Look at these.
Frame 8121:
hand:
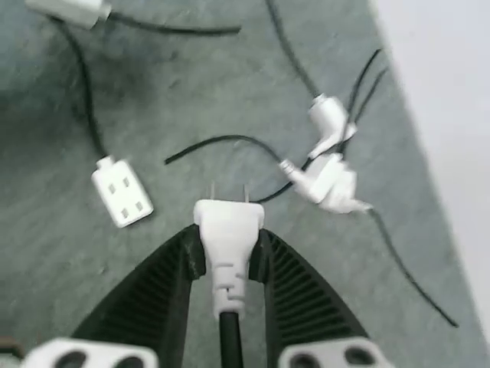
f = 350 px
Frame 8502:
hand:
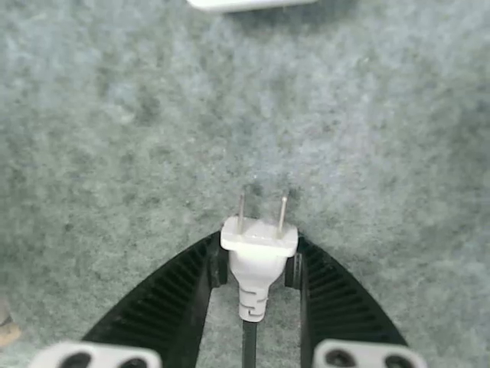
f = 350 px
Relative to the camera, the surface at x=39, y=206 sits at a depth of 147 mm.
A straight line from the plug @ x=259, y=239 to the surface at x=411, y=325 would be 91 mm long.
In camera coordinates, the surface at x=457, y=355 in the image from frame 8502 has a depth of 163 mm.
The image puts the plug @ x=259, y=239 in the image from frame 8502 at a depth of 118 mm.
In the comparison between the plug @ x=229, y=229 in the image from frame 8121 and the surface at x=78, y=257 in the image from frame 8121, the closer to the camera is the plug @ x=229, y=229 in the image from frame 8121.
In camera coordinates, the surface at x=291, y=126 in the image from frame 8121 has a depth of 388 mm.
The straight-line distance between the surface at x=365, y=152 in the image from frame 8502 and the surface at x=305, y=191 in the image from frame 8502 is 26 mm.
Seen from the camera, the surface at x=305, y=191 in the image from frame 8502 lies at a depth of 132 mm.
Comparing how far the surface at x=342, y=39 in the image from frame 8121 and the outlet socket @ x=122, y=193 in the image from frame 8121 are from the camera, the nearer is the outlet socket @ x=122, y=193 in the image from frame 8121.
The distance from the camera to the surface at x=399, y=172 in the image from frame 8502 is 125 mm.
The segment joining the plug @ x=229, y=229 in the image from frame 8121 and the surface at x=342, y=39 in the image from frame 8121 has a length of 388 mm.
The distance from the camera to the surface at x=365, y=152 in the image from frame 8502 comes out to 123 mm.
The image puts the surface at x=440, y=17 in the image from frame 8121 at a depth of 442 mm.
